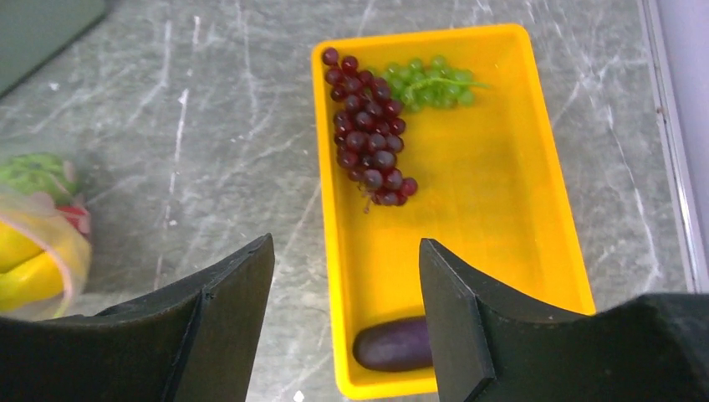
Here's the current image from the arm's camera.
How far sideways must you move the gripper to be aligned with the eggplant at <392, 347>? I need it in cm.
Right: 3.6 cm

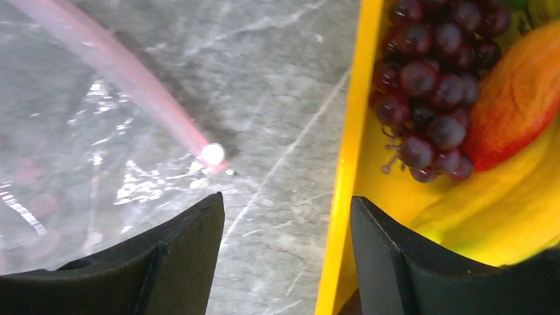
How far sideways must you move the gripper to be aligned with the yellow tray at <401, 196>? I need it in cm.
Right: 8.9 cm

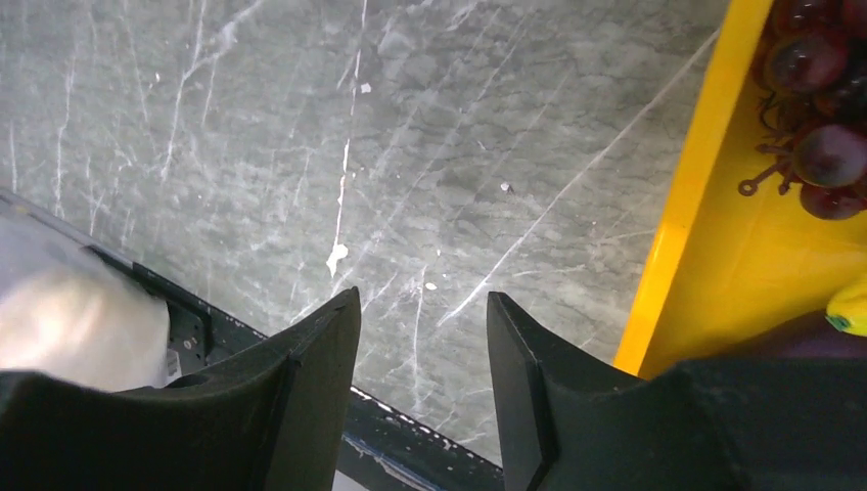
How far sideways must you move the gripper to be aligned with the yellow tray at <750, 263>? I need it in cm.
Right: 16.4 cm

